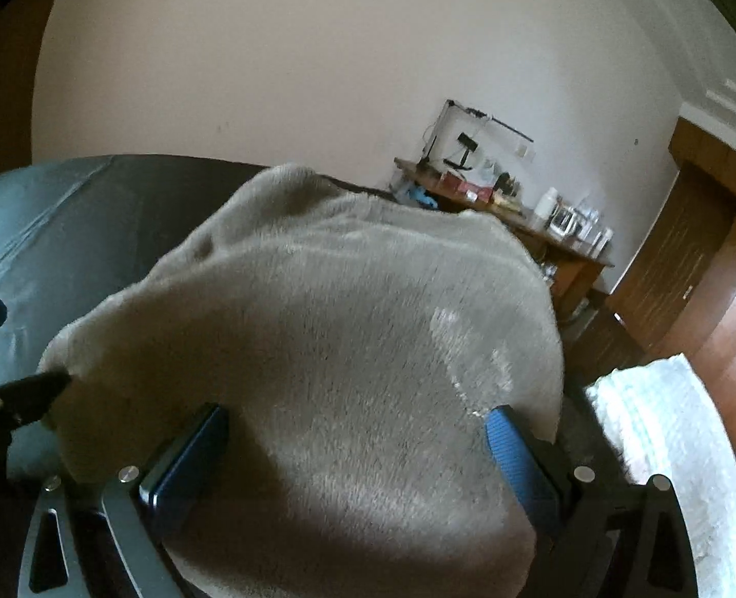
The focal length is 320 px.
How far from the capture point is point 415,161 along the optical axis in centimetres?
179.1

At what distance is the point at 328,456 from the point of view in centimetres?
9.8

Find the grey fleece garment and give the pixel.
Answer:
(331, 323)

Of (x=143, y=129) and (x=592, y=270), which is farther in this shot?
(x=592, y=270)

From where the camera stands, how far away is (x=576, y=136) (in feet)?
6.301

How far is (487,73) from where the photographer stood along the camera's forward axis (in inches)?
58.89

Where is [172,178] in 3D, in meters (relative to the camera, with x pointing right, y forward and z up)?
(-0.271, 0.362, 0.171)

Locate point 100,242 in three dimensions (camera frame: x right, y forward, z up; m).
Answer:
(-0.254, 0.221, 0.057)

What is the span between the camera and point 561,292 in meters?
2.227

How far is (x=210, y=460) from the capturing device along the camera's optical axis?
0.082m

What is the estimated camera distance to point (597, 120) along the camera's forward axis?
1.849m

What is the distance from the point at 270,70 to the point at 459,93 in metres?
1.074

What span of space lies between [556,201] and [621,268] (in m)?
2.224

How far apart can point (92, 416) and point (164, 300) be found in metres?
0.061

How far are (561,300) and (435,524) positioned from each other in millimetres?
2696

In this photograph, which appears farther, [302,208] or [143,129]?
[143,129]

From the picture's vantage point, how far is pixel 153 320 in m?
0.113

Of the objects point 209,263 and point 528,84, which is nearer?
point 209,263
